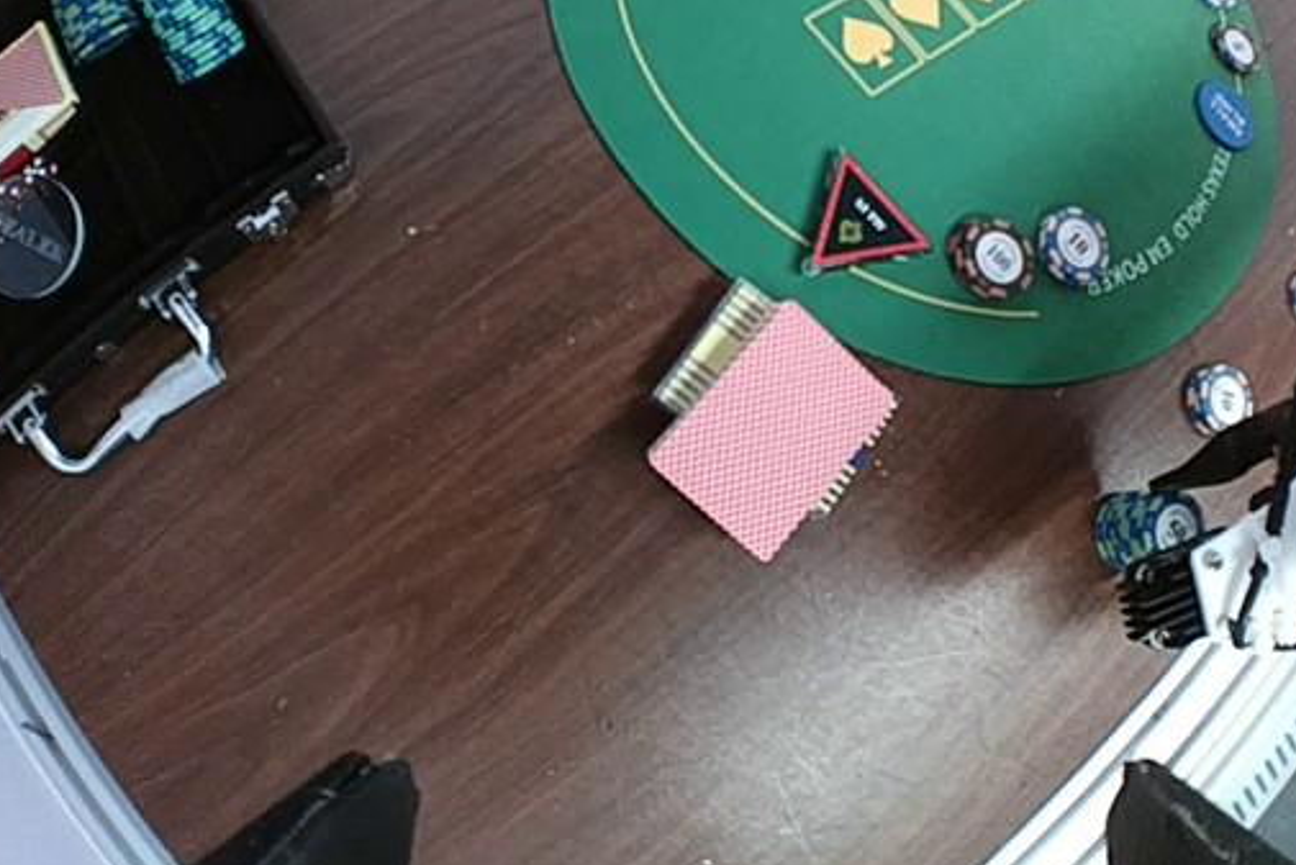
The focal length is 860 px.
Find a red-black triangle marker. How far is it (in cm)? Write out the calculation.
Pixel: (863, 224)
Endpoints: (824, 212), (930, 244)
Apparent span = √((930 − 824)² + (244 − 212)²) = 111 px
Real span ≈ 5.4 cm
Depth = focal length × real span ÷ apparent span = 860 × 5.4 ÷ 111 = 41.8 cm
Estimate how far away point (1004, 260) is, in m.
0.414
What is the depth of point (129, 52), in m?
0.338
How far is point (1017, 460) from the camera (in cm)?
41.3
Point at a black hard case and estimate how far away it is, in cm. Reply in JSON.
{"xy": [186, 165], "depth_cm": 34.1}
